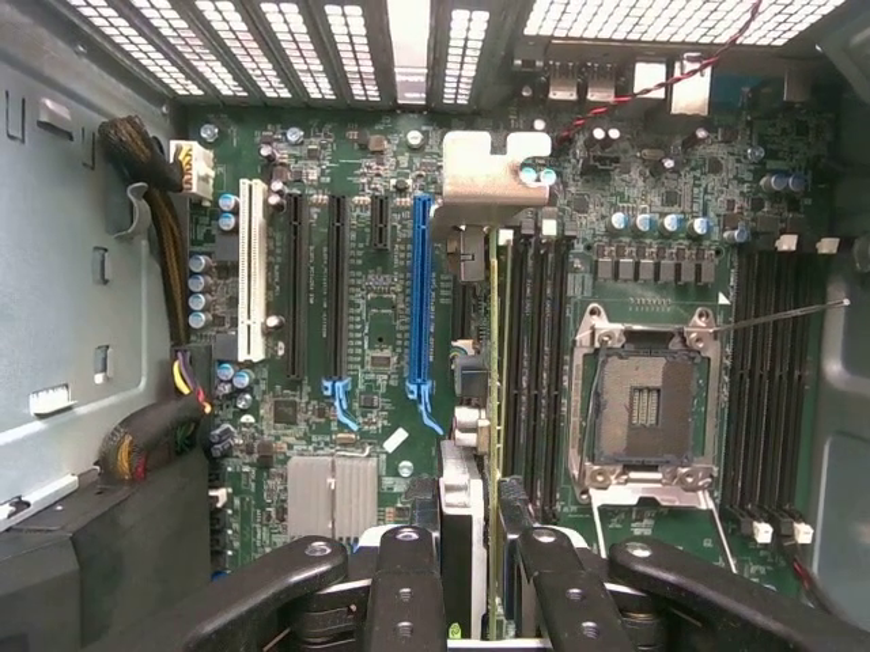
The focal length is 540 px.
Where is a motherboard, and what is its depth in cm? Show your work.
Position in the image: (345, 318)
Endpoints: (193, 337), (817, 337)
Span in pixels = 817 − 193 = 624 px
Actual span ≈ 32.0 cm
Distance from the camera = focal length × actual span ÷ span in pixels = 540 × 32.0 ÷ 624 = 27.7 cm
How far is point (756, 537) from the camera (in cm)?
26.3
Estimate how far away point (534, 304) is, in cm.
26.7
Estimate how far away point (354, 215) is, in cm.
26.5
